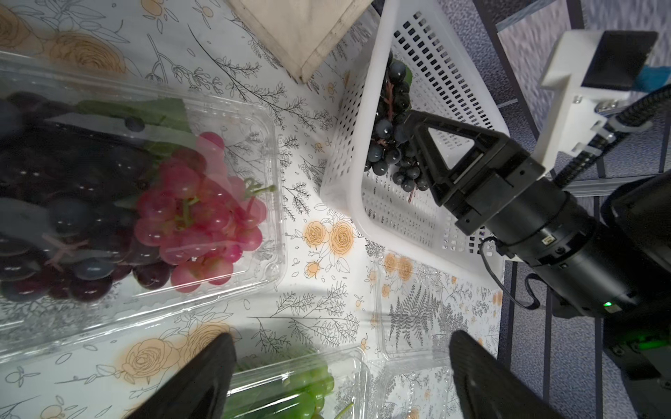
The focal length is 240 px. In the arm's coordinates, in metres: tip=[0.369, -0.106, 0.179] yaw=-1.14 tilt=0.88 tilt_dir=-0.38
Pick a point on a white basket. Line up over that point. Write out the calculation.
White basket: at (416, 229)
Spot straight below the gripper: (224, 280)
Gap right in the picture: about 0.296 m
Gap up in the picture: about 0.043 m
Picture right, in the arm's axes = (cos(yaw), sin(yaw)) = (cos(-1.14), sin(-1.14)) = (0.418, -0.909)
Picture up, in the arm's axes = (-sin(yaw), cos(yaw)) = (0.909, 0.418)
Move = gap right * picture right + gap up * picture up = 0.296 * (0.418, -0.909) + 0.043 * (0.909, 0.418) = (0.163, -0.251) m
New position = tip + move = (0.369, -0.106) + (0.163, -0.251) = (0.532, -0.357) m
Length of the move = sqrt(0.163^2 + (-0.251)^2) = 0.299 m
Lined up before the move (within 0.02 m)? 0.299 >= 0.02, so no
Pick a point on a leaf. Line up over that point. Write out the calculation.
Leaf: at (82, 12)
Spot straight below the gripper: (224, 280)
Gap right in the picture: about -0.099 m
Gap up in the picture: about 0.181 m
Picture right, in the arm's axes = (cos(yaw), sin(yaw)) = (cos(-1.14), sin(-1.14)) = (0.418, -0.909)
Picture up, in the arm's axes = (-sin(yaw), cos(yaw)) = (0.909, 0.418)
Move = gap right * picture right + gap up * picture up = -0.099 * (0.418, -0.909) + 0.181 * (0.909, 0.418) = (0.123, 0.166) m
New position = tip + move = (0.369, -0.106) + (0.123, 0.166) = (0.492, 0.060) m
Length of the move = sqrt(0.123^2 + 0.166^2) = 0.207 m
Lined up before the move (within 0.02 m)? 0.207 >= 0.02, so no
